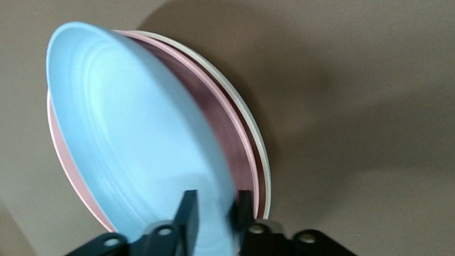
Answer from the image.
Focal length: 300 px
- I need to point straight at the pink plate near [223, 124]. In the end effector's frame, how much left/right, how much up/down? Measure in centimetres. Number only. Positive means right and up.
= 0.3, 4.0
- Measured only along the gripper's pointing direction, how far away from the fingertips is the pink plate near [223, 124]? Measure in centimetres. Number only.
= 2.8
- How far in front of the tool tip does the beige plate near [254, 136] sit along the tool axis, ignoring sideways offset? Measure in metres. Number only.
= 0.023
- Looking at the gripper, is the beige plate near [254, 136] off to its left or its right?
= right
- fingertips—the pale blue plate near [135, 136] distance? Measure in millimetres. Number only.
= 90
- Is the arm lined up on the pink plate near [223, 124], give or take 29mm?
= Nope
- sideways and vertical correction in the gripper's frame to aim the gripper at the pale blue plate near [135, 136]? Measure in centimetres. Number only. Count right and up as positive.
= -6.3, 2.6
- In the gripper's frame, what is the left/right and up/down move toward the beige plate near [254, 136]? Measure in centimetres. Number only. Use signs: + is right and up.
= 2.2, 3.4
